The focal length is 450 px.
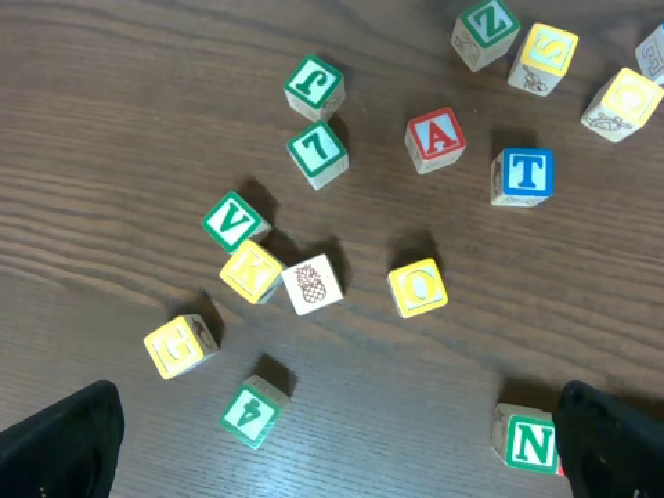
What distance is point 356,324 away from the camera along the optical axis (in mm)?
304

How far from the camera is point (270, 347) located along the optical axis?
30.7 cm

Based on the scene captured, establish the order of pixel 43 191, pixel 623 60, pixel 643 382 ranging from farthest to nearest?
pixel 43 191
pixel 623 60
pixel 643 382

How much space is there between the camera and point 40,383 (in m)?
0.32

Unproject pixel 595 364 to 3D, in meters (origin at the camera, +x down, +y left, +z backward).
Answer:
(0.075, -0.171, -0.289)

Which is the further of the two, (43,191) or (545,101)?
(43,191)

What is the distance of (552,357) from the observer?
0.956 ft

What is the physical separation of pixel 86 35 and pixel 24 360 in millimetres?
250

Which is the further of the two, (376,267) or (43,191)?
(43,191)

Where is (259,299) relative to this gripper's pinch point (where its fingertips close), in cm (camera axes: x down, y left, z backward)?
(-0.2, 4.5, -18.6)

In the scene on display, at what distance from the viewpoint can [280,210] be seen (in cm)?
31.8

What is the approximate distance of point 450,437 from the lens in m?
0.29

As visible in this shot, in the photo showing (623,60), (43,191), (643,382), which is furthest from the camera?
(43,191)

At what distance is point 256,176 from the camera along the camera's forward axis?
1.058 feet

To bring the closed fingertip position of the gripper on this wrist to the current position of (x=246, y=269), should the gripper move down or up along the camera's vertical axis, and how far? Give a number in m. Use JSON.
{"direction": "up", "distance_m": 0.021}

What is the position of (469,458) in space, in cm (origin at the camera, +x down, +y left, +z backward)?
(13.5, -8.9, -28.8)

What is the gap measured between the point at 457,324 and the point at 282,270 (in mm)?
121

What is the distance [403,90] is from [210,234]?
0.17 meters

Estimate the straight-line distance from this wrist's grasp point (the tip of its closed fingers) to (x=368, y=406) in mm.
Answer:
215

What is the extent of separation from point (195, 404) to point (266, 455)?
59 millimetres

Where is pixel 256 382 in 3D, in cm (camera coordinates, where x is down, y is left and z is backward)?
(8.6, 4.8, -28.8)

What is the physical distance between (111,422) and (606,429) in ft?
0.31

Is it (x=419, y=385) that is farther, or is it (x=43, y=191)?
(x=43, y=191)

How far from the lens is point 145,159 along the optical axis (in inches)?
13.04

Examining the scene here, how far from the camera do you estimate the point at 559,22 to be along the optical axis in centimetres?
31.9

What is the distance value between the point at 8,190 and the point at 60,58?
0.11 metres

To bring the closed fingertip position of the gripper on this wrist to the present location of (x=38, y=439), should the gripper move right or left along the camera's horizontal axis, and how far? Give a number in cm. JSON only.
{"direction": "left", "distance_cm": 4.7}
